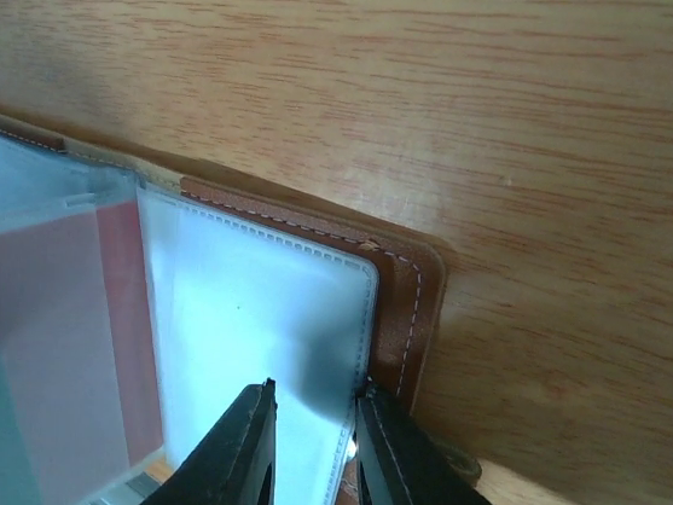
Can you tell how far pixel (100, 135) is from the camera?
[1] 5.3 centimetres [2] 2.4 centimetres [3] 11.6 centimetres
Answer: 3
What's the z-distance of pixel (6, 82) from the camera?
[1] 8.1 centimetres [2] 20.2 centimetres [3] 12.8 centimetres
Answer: 3
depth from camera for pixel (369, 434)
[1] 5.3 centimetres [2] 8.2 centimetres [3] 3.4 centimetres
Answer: 2
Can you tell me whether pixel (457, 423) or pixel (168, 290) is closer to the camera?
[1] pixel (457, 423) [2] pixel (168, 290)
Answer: 1
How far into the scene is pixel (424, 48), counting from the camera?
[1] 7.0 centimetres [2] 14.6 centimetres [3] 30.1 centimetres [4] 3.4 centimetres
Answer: 1
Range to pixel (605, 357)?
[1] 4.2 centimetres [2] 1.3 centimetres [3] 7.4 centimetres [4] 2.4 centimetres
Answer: 3
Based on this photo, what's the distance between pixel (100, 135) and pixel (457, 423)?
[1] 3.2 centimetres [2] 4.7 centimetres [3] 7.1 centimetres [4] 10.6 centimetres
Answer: 4
